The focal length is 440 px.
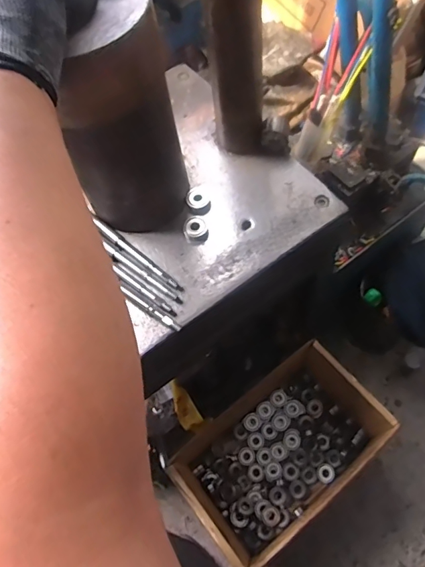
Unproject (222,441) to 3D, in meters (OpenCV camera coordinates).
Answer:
(0.020, 0.289, 0.812)

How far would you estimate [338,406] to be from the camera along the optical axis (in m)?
0.81

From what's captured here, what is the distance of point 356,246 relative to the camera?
2.433 feet

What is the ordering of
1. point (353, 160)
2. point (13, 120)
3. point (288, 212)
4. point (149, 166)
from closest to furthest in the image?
point (13, 120) < point (149, 166) < point (288, 212) < point (353, 160)

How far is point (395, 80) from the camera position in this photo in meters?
1.08

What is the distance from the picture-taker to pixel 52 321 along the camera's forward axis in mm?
194

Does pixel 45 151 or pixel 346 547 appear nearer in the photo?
pixel 45 151

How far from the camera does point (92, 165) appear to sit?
46.6cm

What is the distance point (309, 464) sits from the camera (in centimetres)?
79.3

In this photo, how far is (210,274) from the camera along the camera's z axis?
0.53 meters

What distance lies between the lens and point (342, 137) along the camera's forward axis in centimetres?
70.3

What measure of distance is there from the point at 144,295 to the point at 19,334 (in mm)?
329

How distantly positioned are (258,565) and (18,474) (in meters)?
0.55

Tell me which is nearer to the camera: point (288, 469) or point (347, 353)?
point (288, 469)

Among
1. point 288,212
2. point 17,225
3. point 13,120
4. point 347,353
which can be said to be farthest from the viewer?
point 347,353

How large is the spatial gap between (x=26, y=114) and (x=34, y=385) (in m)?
0.17

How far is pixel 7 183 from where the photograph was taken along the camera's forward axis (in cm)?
23.0

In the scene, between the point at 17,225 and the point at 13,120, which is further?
the point at 13,120

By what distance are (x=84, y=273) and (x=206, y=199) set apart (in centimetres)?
38.1

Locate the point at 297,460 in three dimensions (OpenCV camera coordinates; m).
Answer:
(0.156, 0.320, 0.799)

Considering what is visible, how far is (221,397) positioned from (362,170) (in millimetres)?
489

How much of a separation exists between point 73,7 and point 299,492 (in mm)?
763

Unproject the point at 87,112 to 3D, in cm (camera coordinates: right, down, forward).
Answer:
(-11.0, -15.1, 39.0)
